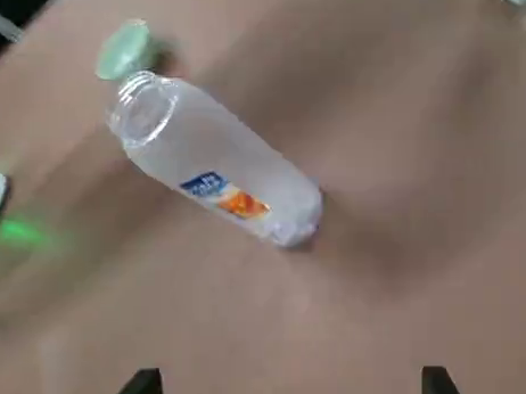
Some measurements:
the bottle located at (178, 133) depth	352 millimeters
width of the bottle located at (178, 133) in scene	85 millimeters
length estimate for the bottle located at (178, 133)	240 millimeters
